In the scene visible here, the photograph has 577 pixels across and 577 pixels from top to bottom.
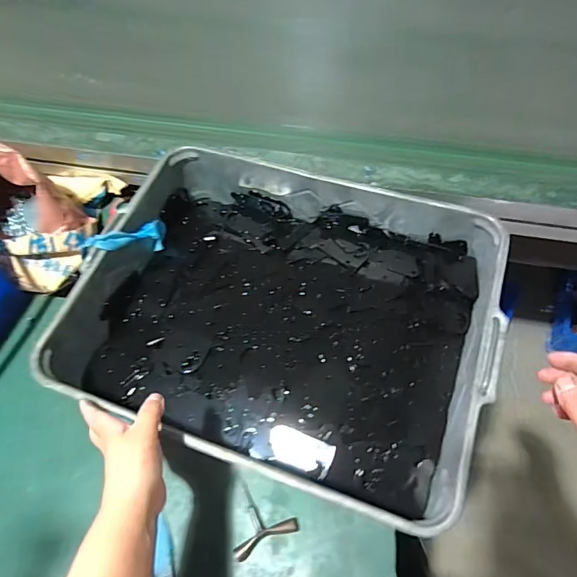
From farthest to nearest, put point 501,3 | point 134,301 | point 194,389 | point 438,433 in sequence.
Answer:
1. point 501,3
2. point 134,301
3. point 194,389
4. point 438,433

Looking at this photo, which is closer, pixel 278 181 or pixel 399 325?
pixel 399 325

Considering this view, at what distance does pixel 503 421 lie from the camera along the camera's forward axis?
45.76 inches

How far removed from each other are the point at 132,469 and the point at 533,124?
1105mm

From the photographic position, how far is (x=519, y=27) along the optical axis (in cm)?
96.8

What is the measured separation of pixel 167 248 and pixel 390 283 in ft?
1.128

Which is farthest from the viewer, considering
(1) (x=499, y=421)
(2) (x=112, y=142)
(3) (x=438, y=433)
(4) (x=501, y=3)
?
(1) (x=499, y=421)

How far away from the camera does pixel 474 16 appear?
0.997 metres

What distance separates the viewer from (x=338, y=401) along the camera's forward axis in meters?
0.564

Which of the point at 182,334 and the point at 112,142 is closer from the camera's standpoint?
the point at 182,334

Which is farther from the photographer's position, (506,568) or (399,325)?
(506,568)

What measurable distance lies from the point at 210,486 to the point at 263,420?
10.5cm

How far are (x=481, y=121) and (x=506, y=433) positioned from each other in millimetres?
792

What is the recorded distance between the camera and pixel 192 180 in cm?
72.2

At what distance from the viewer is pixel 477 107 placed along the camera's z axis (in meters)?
1.051

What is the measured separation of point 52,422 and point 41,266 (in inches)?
8.89

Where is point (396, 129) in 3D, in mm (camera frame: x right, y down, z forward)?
(265, -391, 1085)

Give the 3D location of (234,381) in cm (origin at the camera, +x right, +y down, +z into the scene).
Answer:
(-7.2, 12.6, 59.3)

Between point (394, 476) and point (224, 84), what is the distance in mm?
875

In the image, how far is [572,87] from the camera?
97.5 cm

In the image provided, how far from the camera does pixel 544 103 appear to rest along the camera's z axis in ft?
3.320

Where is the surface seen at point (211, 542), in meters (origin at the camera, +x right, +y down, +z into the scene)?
(-0.092, 0.305, 0.524)

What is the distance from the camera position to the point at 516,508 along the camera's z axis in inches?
42.94
